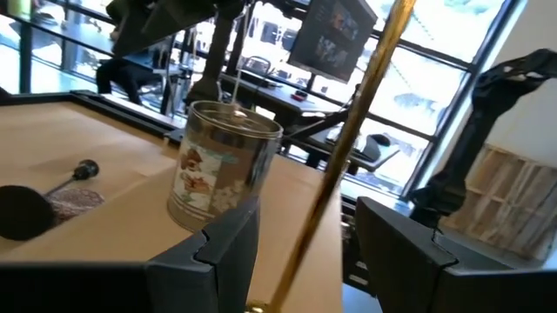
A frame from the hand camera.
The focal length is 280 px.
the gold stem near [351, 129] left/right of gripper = Right.
